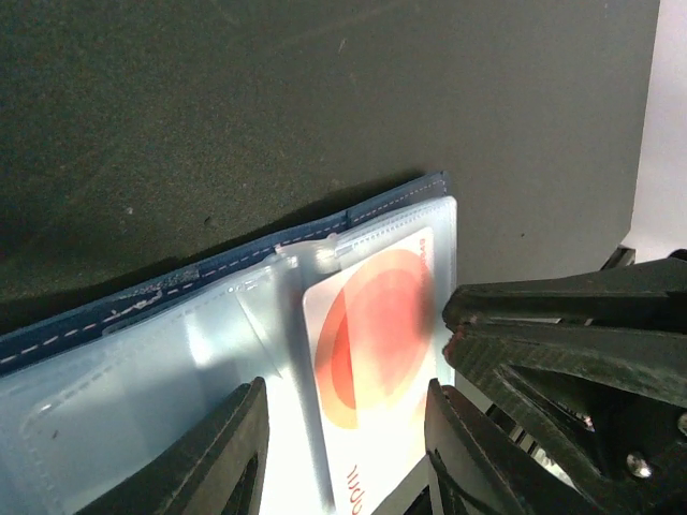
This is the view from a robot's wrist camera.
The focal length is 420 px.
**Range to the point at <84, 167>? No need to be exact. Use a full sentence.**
The point at <84, 167> appears at a camera distance of 3 in.

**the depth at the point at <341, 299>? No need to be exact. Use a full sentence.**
Along the camera's viewing axis, the point at <341, 299> is 4 in out.

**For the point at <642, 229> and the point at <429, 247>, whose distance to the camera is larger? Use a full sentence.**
Between the point at <429, 247> and the point at <642, 229>, the one that lies farther from the camera is the point at <642, 229>.

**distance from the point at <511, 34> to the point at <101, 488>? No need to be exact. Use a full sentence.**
The point at <511, 34> and the point at <101, 488> sit about 9 in from each other.

